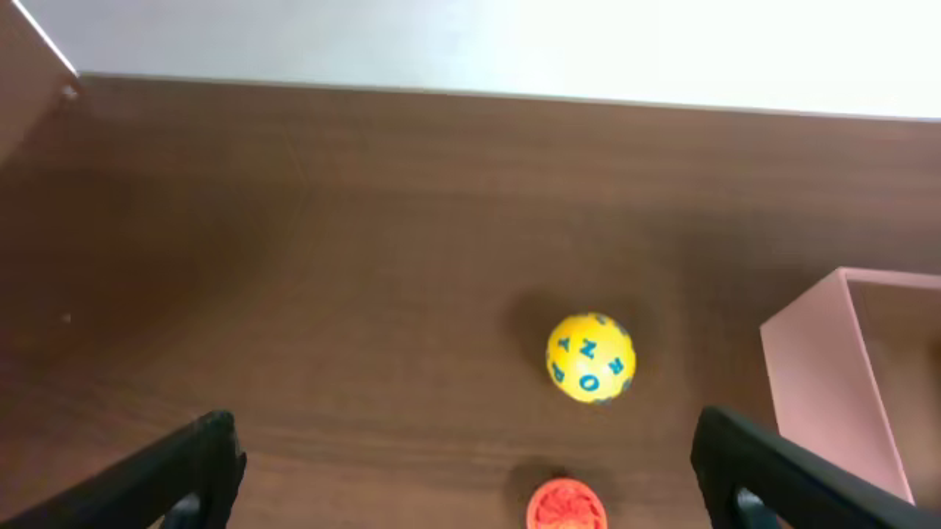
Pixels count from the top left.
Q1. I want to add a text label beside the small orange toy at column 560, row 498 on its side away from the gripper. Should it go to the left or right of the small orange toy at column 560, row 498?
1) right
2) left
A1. 1) right

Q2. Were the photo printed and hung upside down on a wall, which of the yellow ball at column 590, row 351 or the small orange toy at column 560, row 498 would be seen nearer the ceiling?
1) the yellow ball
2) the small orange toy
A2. 2) the small orange toy

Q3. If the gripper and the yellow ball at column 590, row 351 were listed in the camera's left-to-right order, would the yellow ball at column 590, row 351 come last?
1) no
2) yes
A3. 2) yes

